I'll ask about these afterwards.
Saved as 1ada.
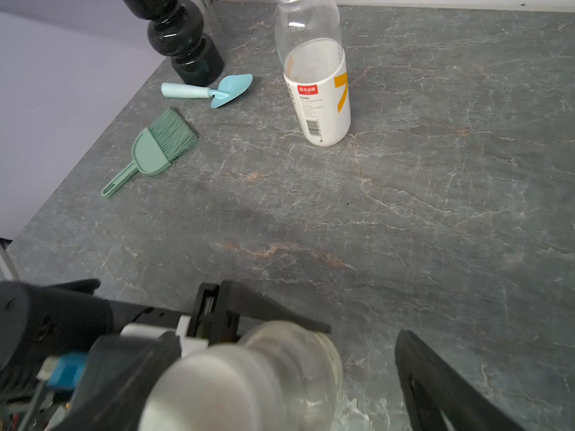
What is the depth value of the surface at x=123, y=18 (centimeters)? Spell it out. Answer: Fifty centimetres
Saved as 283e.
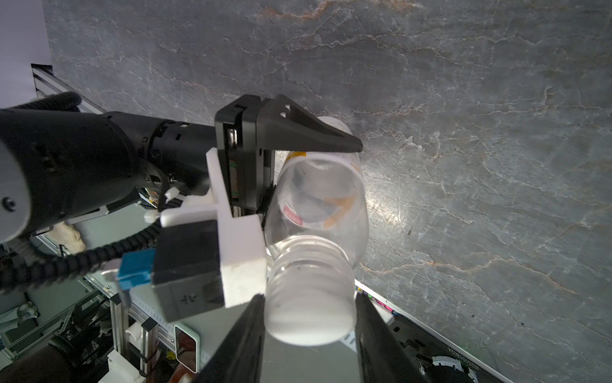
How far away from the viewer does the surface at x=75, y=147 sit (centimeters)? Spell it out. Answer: Twelve centimetres
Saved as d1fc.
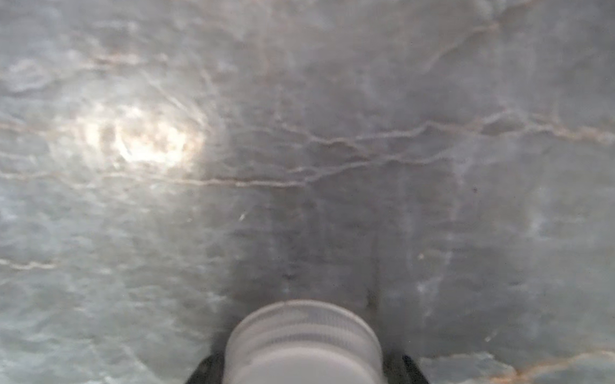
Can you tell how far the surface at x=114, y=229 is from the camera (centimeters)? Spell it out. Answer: Eight centimetres
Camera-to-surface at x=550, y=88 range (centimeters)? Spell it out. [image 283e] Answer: Nineteen centimetres
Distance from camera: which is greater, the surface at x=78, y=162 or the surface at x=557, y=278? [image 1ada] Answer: The surface at x=78, y=162
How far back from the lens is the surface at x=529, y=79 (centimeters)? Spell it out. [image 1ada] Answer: Twenty-nine centimetres
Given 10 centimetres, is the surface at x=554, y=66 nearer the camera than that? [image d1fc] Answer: Yes
